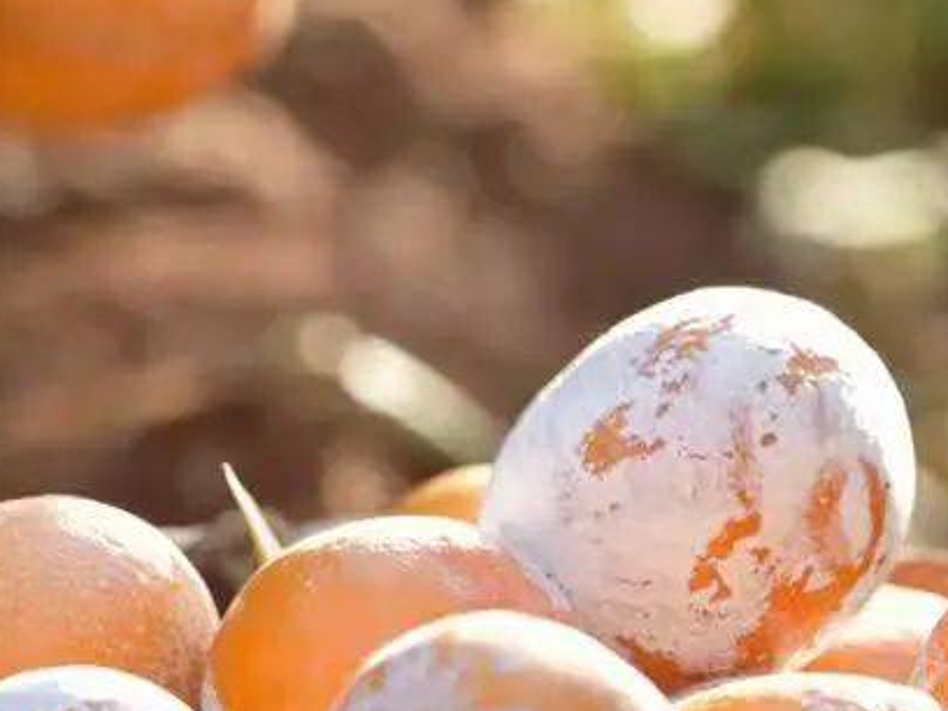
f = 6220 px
<question>Need depth of the ripe orange fruit at [709, 479] from the camera. Tell me briefly.</question>
<answer>Estimated at 1.150 m.</answer>
<question>Need depth of the spot at [628, 417] from the camera. Tell me briefly.</question>
<answer>Estimated at 1.159 m.</answer>
<question>Need depth of the spot at [802, 486] from the camera. Tell me briefly.</question>
<answer>Estimated at 1.151 m.</answer>
<question>Need depth of the spot at [595, 458] from the camera. Tell me briefly.</question>
<answer>Estimated at 1.161 m.</answer>
<question>Need depth of the spot at [674, 412] from the camera. Tell me briefly.</question>
<answer>Estimated at 1.155 m.</answer>
<question>Could you work out the distance between the ripe orange fruit at [709, 479] and the spot at [595, 458]? Tell me briefly.</question>
<answer>Around 0.024 m, point to point.</answer>
